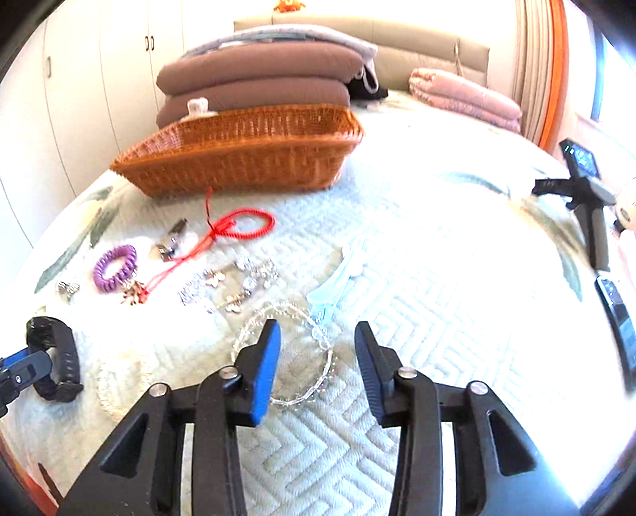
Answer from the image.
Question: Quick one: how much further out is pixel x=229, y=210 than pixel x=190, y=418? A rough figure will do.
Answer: About 157 mm.

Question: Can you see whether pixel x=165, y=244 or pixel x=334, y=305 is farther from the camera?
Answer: Pixel x=165, y=244.

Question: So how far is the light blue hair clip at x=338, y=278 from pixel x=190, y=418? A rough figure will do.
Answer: About 118 mm.

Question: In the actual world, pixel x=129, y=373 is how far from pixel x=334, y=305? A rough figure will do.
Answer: About 140 mm.

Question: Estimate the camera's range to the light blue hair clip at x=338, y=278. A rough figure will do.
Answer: About 156 mm.

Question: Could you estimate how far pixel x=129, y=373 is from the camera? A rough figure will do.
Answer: About 107 mm.

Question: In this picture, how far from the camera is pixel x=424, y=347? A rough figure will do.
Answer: About 126 mm.

